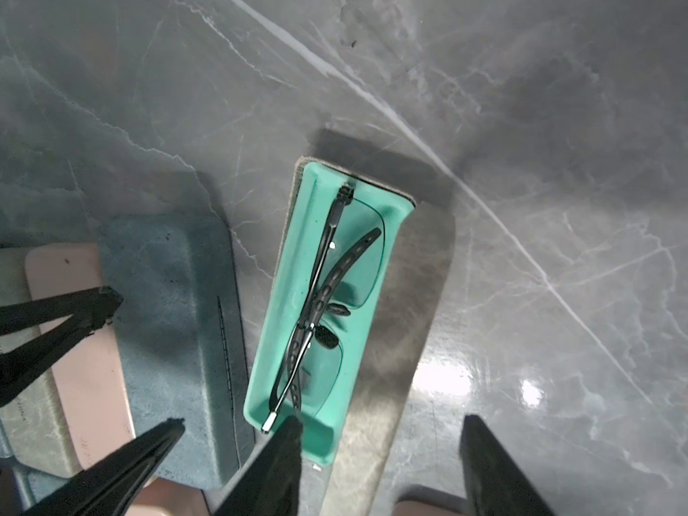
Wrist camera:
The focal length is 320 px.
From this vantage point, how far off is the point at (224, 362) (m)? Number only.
0.205

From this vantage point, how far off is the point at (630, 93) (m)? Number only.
0.126

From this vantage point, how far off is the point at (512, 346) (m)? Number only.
0.164

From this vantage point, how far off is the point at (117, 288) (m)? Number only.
0.197

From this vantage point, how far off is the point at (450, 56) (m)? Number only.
0.145

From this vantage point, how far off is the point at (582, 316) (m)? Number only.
0.150

